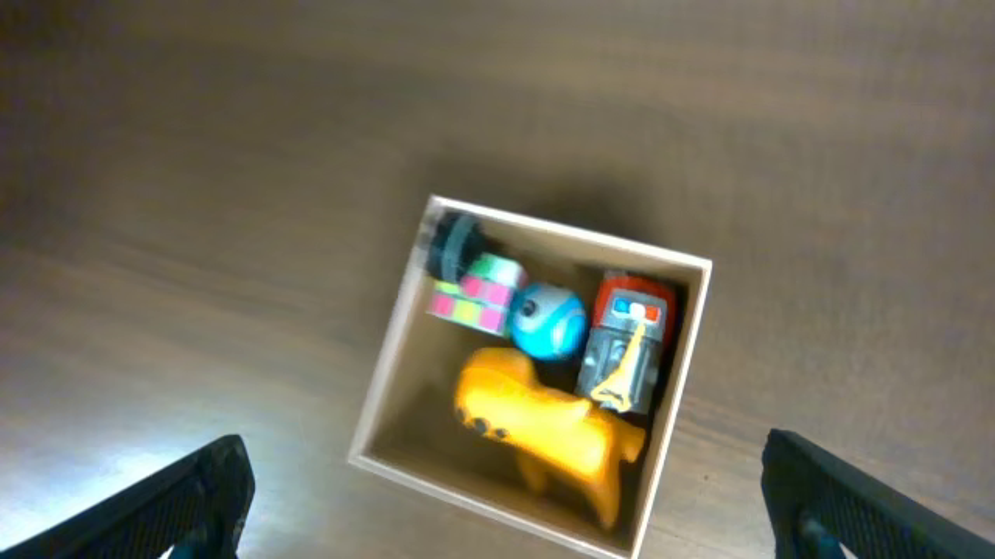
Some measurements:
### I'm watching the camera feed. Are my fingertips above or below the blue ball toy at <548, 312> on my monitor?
Below.

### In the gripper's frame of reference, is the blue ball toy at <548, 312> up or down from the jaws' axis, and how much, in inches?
Down 4.1 inches.

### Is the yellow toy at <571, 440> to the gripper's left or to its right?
Right.

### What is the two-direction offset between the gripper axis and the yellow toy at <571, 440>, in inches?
Right 2.0 inches / down 6.4 inches.

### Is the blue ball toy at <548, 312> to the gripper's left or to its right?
Right.

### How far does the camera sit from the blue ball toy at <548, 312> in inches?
14.4 inches.

